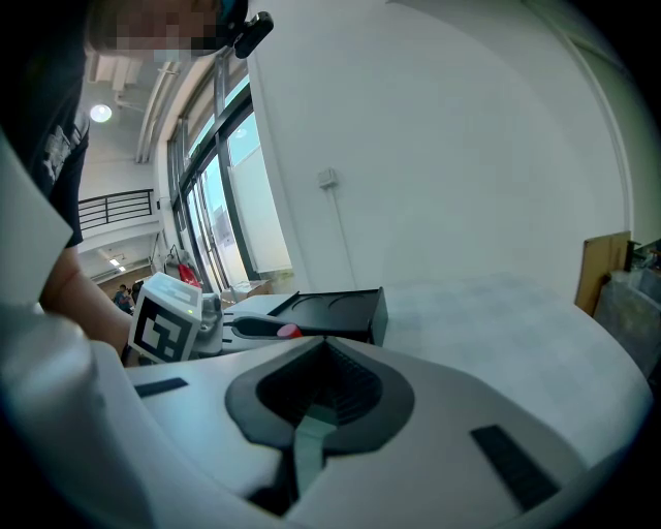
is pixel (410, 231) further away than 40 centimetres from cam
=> yep
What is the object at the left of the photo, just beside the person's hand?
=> It is a white cube-shaped object with a black-and-white square marker pattern on its side.
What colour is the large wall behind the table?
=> White
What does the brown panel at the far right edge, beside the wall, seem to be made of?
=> Cardboard
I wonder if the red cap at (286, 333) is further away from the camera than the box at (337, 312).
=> nope
